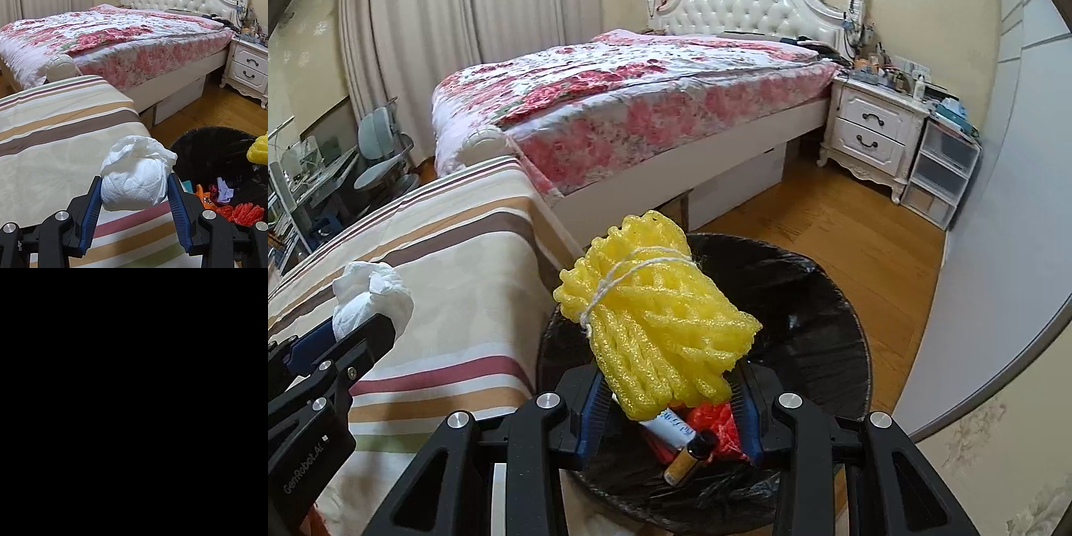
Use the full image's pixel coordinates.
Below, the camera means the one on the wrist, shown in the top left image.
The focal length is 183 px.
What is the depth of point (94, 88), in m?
0.332
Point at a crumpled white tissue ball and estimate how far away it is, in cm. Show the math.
Location: (135, 173)
Edges: (124, 210), (146, 136)
Apparent span = sqrt((146 - 124)**2 + (210 - 136)**2) = 77 px
Actual span ~ 4.8 cm
Distance from the camera = focal length * actual span / apparent span = 183 * 4.8 / 77 = 11.4 cm
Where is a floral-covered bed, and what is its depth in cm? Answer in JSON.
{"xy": [118, 42], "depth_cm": 65.0}
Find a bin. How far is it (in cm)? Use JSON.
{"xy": [207, 143], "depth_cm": 36.8}
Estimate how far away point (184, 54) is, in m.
0.958
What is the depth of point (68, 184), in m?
0.175
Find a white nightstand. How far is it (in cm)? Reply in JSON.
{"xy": [251, 65], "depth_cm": 135.4}
